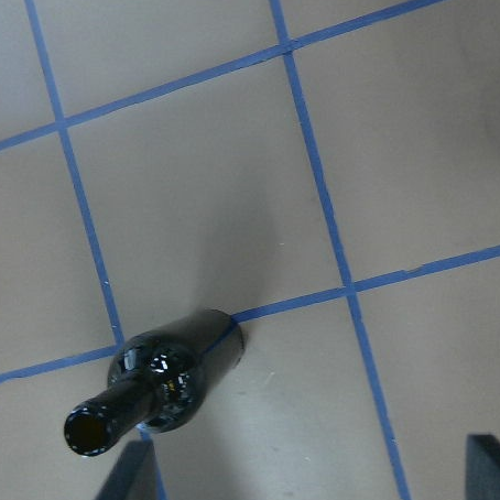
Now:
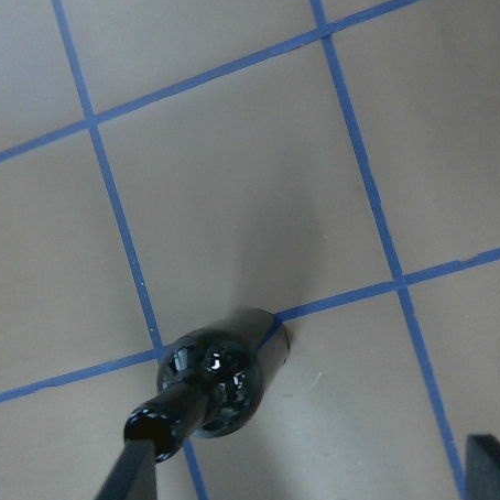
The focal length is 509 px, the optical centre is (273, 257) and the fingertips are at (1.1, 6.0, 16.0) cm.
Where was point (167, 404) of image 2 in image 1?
[107, 403]
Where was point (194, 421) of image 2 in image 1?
[135, 417]
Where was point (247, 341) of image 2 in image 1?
[194, 344]
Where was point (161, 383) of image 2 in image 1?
[110, 380]
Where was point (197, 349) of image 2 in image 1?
[146, 350]
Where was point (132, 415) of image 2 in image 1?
[73, 412]
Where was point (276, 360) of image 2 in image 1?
[229, 360]
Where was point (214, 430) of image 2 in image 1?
[160, 425]
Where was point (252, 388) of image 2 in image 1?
[196, 387]
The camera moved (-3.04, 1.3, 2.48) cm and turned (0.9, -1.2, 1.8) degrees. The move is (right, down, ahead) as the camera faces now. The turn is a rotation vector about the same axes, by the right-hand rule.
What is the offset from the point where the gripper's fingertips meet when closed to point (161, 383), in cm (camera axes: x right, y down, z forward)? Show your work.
Match in image 1: (110, 380)
Lens distortion: small
Without the rotation = (110, 380) rotated by (-0.9, 1.2, -1.8) degrees = (125, 393)
Shift in x = 125 - 161 = -36 px
Pixels from centre = 125 - 273 = -148 px
Depth = (focal length * move right - pixels from centre * move ahead) / shift = (509 * (-3.04) - (-148) * 2.48) / (-36) = (-1547.36 - (-367.04)) / (-36) = -1180.32 / (-36) = 32.8 cm
Right of the camera = (x - centre x) * depth / focal length = (161 - 273) * 32.8 / 509 = -7.2 cm
Down from the camera = (y - centre y) * depth / focal length = (383 - 257) * 32.8 / 509 = 8.1 cm
From the fingertips = (right, down, depth) - fingertips = (-7.2, 8.1, 32.8) - (1.1, 6.0, 16.0) = (-8.3, 2.1, 16.8) cm
Would closing now pinch that exact spot? no
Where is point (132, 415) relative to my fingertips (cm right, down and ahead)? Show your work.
Match in image 1: (73, 412)
Lens distortion: small
Without the rotation = (73, 412) rotated by (-0.9, 1.2, -1.8) degrees = (89, 426)
Shift in x = 89 - 132 = -43 px
Pixels from centre = 89 - 273 = -184 px
Depth = (focal length * move right - pixels from centre * move ahead) / shift = (509 * (-3.04) - (-184) * 2.48) / (-43) = (-1547.36 - (-456.32)) / (-43) = -1091.04 / (-43) = 25.4 cm
Right of the camera = (x - centre x) * depth / focal length = (132 - 273) * 25.4 / 509 = -7.0 cm
Down from the camera = (y - centre y) * depth / focal length = (415 - 257) * 25.4 / 509 = 7.9 cm
From the fingertips = (right, down, depth) - fingertips = (-7.0, 7.9, 25.4) - (1.1, 6.0, 16.0) = (-8.1, 1.9, 9.4) cm
Would closing now pinch that exact spot? no
